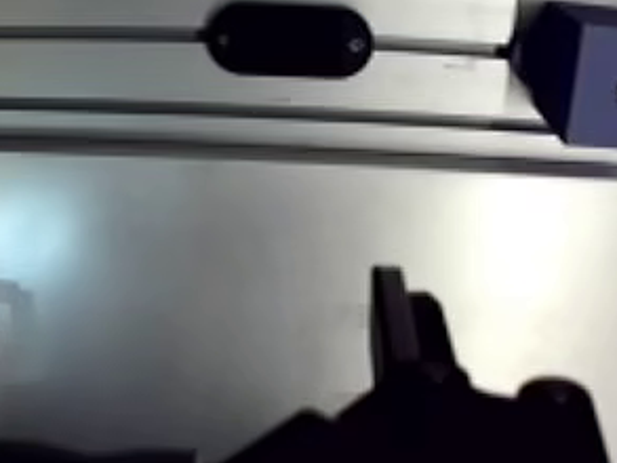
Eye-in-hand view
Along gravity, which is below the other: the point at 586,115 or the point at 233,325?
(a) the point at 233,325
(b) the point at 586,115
a
